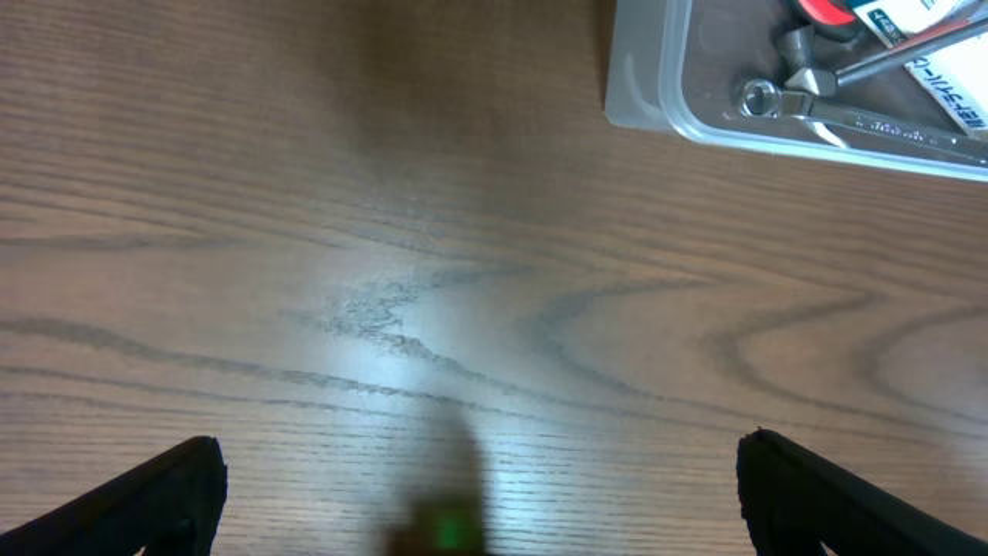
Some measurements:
I want to touch the container @ 715,48. How should I move, in my own frame?
right 4.4 inches, then up 2.6 inches, then forward 8.2 inches
